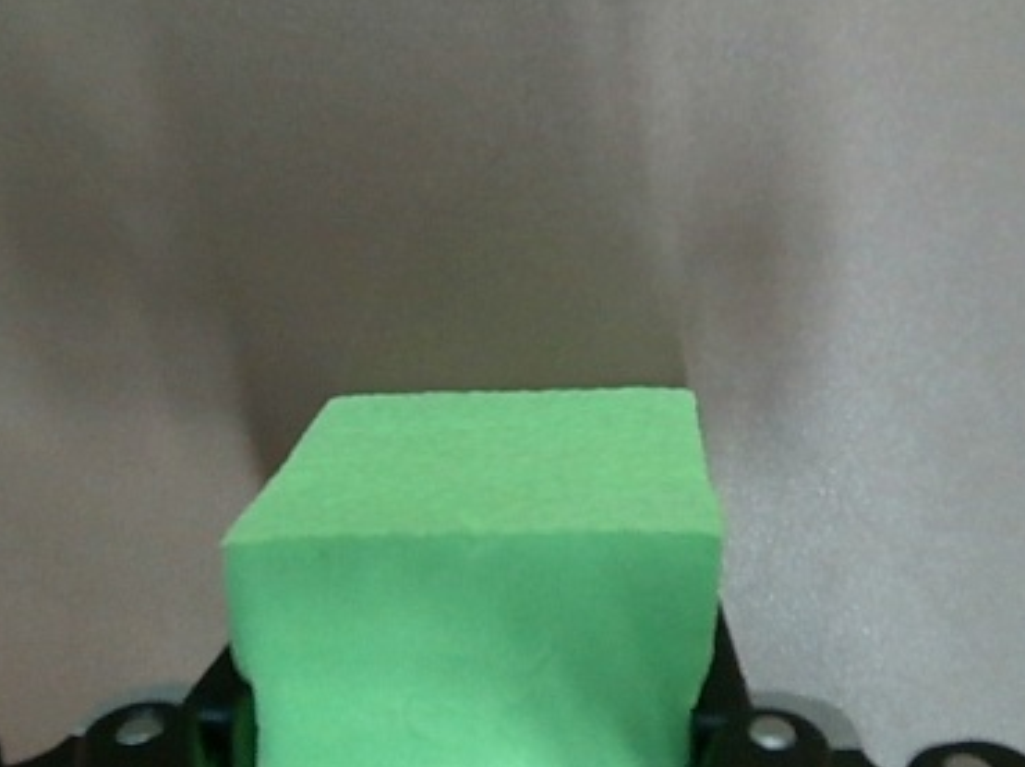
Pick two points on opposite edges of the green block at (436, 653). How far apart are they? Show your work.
Real size ≈ 5.3 cm
Endpoints: (236, 653), (707, 653)
Size in the image = 707 - 236 = 471 px
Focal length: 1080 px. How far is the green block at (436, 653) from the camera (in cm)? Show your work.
Depth = focal length × real size / size in the image = 1080 × 5.3 / 471 = 12.2 cm
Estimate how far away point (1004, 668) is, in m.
0.188
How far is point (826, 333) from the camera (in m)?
0.175
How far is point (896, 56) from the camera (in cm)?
16.4
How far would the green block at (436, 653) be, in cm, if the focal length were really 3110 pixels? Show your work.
Depth = focal length × real size / size in the image = 3110 × 5.3 / 471 = 35.0 cm
